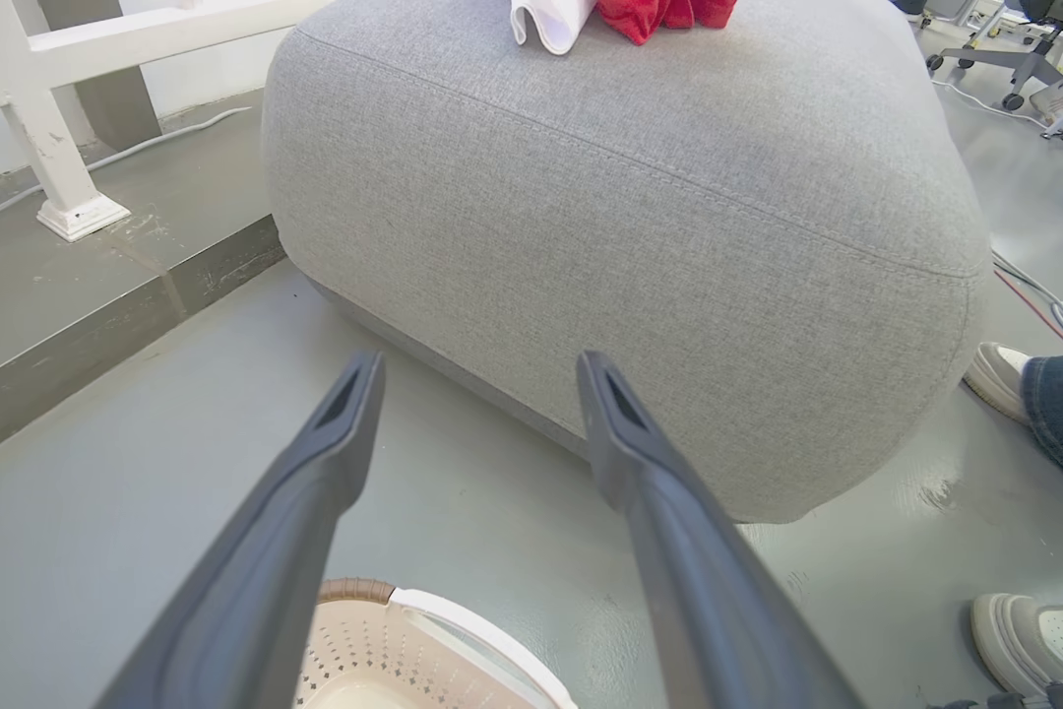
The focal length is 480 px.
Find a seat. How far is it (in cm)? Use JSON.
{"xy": [623, 196], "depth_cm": 27.6}
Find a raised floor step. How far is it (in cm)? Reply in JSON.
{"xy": [31, 384], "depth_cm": 43.1}
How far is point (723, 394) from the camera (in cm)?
29.5
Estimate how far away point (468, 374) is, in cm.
43.8
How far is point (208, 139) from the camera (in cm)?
70.7
